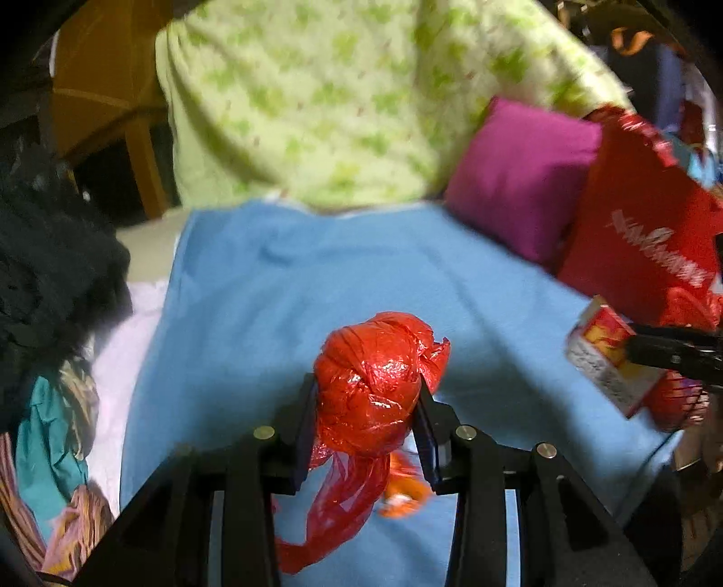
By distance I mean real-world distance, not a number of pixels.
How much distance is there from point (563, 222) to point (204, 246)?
2.314ft

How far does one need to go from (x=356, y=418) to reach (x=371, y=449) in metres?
0.016

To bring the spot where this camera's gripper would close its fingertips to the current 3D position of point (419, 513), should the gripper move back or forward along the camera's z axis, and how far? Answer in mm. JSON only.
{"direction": "forward", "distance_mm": 73}

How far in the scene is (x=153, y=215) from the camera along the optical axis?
26.00 inches

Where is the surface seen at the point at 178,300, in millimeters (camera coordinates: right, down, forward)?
(-347, -19, 446)

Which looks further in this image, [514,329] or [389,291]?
[389,291]

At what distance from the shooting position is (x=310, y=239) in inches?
21.92

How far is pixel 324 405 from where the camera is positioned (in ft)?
0.366

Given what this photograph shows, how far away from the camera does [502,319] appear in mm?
371

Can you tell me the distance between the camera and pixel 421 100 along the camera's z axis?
27.39 inches

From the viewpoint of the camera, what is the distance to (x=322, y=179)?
0.726m

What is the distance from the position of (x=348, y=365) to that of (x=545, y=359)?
0.328 m

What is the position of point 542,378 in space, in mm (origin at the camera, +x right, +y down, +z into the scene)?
(232, 87, 292)

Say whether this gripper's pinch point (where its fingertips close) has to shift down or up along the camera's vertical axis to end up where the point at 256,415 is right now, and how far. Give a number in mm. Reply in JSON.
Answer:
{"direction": "down", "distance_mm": 87}

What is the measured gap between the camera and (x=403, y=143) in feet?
2.535

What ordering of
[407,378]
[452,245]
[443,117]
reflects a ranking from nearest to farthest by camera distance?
[407,378]
[452,245]
[443,117]

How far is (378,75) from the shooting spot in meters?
0.665

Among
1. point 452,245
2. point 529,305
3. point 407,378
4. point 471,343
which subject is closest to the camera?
point 407,378

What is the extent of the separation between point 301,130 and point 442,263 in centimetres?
62.2

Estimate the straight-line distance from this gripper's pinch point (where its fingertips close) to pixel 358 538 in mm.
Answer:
184

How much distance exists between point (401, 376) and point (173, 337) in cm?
42.2

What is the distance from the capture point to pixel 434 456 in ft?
0.245

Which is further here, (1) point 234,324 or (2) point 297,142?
(2) point 297,142

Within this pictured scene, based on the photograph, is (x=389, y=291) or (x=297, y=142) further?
(x=297, y=142)

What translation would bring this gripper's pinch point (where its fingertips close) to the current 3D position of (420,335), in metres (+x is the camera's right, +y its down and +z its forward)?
(0.030, -0.022, 0.006)

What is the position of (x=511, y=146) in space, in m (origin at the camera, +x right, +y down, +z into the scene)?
(0.319, -0.346, 0.450)

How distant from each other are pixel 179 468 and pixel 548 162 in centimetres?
61.7
